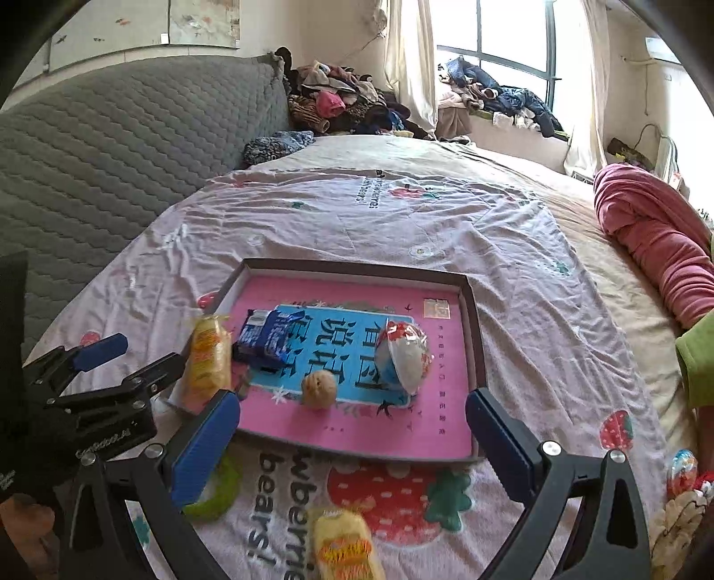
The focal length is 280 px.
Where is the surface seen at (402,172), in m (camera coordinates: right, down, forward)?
(0.134, -0.390, 0.686)

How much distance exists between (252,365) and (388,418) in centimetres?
15.1

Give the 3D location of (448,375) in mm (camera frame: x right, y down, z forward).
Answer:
(94, 64, 259)

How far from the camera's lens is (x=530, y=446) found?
0.220 feet

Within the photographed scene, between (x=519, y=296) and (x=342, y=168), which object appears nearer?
(x=519, y=296)

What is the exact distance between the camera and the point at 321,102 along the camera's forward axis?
49.12 inches

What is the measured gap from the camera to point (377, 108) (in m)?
1.363

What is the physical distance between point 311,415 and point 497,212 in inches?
21.69

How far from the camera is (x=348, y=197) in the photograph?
0.553m

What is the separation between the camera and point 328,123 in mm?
1332

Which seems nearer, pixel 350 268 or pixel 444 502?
pixel 444 502

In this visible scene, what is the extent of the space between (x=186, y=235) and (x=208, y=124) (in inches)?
24.60

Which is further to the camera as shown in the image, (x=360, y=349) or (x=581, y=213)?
(x=581, y=213)

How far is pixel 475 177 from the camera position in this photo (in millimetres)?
750

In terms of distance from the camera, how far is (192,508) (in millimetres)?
155

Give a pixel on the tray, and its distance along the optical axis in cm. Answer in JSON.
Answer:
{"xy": [476, 348], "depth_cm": 25.7}

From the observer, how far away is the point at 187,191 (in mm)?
722

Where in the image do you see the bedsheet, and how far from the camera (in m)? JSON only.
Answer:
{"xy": [277, 490], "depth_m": 0.189}

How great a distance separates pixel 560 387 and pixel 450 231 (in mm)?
307
